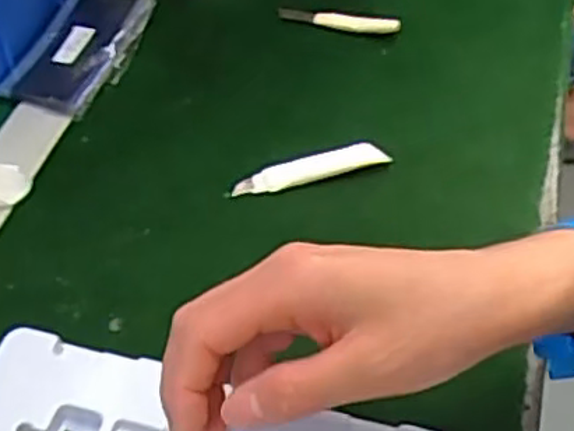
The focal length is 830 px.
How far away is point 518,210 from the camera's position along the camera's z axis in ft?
1.609

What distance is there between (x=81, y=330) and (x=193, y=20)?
26.0 cm

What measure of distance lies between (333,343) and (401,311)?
28 mm

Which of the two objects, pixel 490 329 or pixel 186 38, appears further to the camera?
pixel 186 38

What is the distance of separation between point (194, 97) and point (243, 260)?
0.133 metres

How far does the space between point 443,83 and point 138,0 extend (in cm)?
21.6

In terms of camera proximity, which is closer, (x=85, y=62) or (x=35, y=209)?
(x=35, y=209)

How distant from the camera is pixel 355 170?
0.491 metres

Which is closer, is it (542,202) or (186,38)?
(542,202)

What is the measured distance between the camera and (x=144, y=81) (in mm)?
542

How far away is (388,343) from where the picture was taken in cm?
29.6

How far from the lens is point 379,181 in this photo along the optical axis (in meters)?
0.494

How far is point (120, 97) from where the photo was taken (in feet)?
1.750

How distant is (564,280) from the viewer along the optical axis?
0.318 meters

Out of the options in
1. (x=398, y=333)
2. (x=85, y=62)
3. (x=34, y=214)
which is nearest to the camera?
(x=398, y=333)

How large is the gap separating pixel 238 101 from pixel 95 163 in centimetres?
9.8

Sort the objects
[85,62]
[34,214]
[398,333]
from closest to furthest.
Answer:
[398,333] < [34,214] < [85,62]

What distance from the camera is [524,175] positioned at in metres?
0.506

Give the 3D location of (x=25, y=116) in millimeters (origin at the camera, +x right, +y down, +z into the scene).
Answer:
(-167, -63, 524)

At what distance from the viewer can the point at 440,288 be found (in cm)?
30.4

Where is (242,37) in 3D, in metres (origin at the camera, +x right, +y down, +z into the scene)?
(-0.031, -0.124, 0.575)

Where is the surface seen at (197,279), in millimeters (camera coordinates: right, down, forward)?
(-47, 34, 438)

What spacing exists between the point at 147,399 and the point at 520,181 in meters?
0.260
